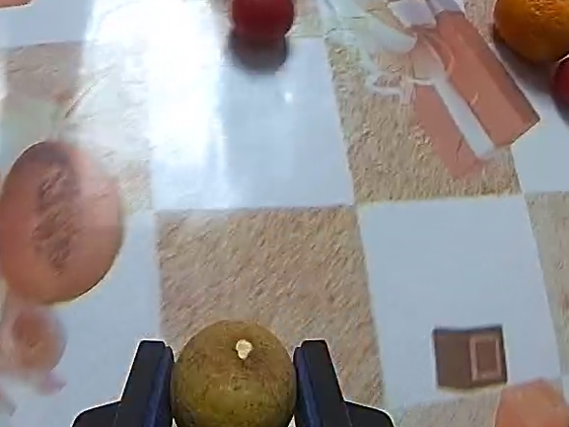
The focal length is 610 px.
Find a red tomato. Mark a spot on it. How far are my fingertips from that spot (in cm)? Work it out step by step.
Where the fingertips would meet: at (232, 360), depth ≈ 13.1 cm
Red tomato: at (263, 7), depth ≈ 19.8 cm
Forward = object depth − fingertip depth = 19.8 − 13.1 = 6.7 cm
Right of the fingertips ≈ 1.0 cm
Down from the fingertips ≈ -10.0 cm
Distance = √(forward² + right² + down²) = √(6.7² + 1.0² + (-10.0)²) = 12.1 cm
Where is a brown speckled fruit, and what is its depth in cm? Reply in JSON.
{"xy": [230, 372], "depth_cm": 10.3}
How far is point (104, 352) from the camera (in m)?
0.167
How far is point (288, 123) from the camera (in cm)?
20.1
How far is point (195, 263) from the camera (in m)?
0.180
